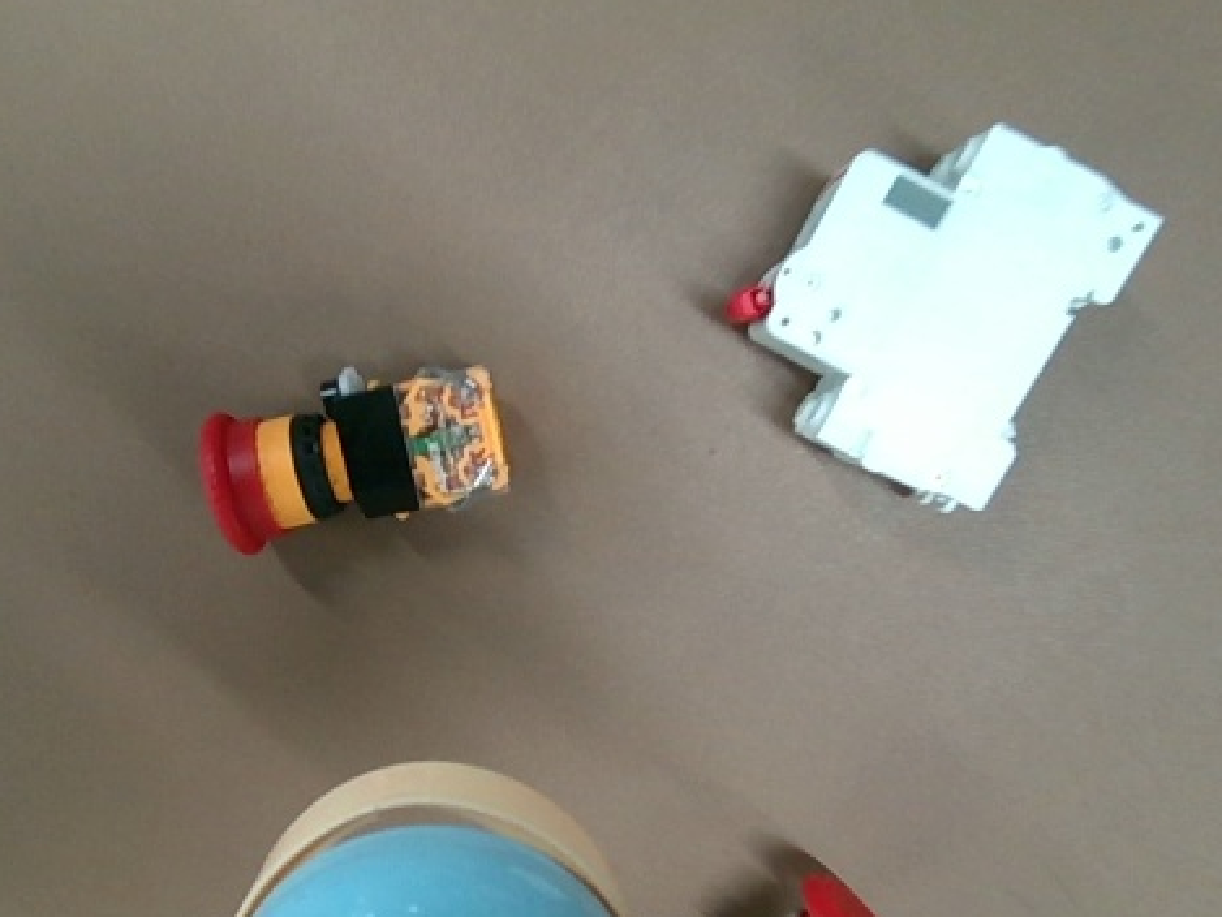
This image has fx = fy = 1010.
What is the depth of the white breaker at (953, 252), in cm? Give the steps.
Actual size ≈ 7.8 cm
Opposite edges: (830, 450), (1026, 136)
Apparent size = √((1026 − 830)² + (450 − 136)²) = 370 px
Depth = focal length × actual size ÷ apparent size = 1010 × 7.8 ÷ 370 = 21.3 cm
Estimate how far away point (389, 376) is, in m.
0.278
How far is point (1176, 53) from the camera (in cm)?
24.1
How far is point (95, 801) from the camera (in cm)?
31.6
